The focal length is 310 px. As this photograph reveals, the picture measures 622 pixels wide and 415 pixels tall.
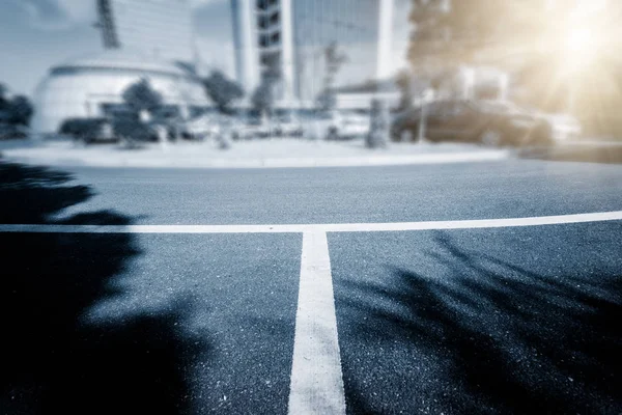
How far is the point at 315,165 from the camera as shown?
348 inches

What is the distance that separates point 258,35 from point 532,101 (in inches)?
2179

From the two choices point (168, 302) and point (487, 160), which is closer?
point (168, 302)

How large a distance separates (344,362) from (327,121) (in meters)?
16.5

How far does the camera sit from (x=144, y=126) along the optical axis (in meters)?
13.7

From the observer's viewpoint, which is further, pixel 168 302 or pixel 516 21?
pixel 516 21

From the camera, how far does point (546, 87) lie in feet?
73.8

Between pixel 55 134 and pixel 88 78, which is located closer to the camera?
pixel 55 134

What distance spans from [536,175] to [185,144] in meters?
15.8

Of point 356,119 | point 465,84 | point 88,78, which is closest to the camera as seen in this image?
point 356,119

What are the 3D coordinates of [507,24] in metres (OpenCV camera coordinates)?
(13.87, -12.92, 21.55)

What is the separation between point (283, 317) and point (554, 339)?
169 cm

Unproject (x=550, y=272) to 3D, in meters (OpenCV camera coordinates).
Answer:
(2.07, 0.56, 2.63)

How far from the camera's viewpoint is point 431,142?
13516 mm

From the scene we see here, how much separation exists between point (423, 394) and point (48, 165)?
1193 centimetres

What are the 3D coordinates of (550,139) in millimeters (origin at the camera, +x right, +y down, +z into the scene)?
(8154, -2307, 10367)

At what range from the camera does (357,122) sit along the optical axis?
17625mm

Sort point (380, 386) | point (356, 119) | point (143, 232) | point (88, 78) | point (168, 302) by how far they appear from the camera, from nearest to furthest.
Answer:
point (380, 386) < point (168, 302) < point (143, 232) < point (356, 119) < point (88, 78)

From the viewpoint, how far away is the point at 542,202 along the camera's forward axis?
451 centimetres

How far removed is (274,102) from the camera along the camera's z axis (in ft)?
95.0

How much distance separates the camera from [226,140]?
1368cm

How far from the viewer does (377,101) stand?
501 inches

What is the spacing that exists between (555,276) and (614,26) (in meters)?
23.2
